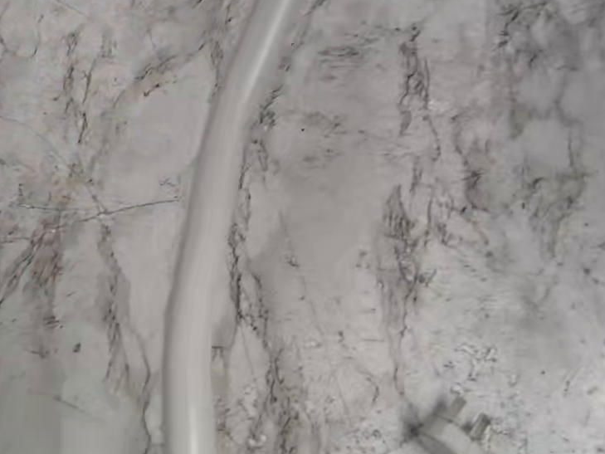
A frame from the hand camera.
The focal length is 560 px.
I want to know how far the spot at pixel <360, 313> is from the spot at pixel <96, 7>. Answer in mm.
357
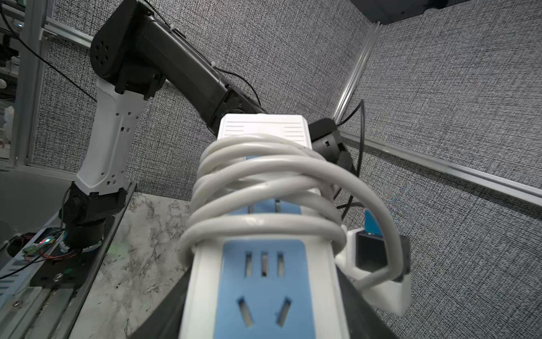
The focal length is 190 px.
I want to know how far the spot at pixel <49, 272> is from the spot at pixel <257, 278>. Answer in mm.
503
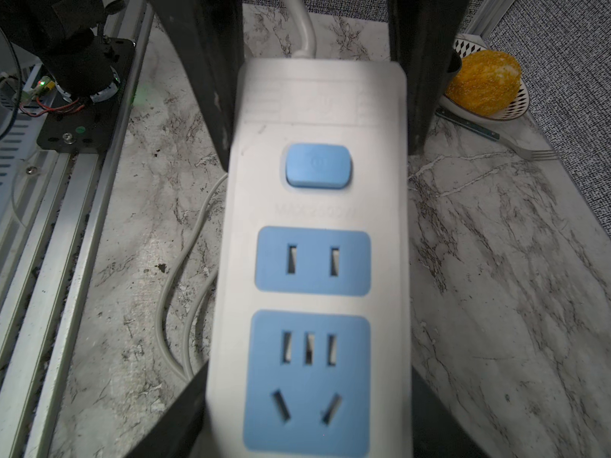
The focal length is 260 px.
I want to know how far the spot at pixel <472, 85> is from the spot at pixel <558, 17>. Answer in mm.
273
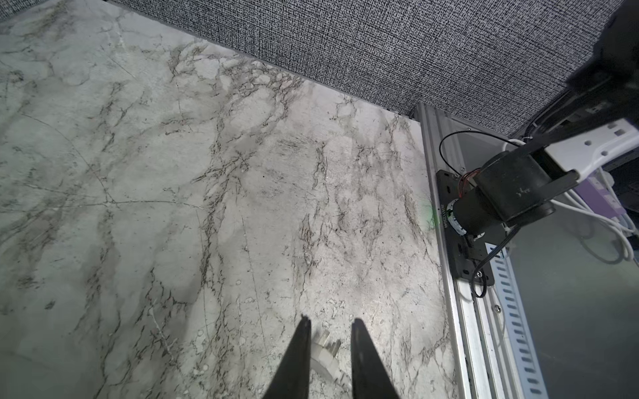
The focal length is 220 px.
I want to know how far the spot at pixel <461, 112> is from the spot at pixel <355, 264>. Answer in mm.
499
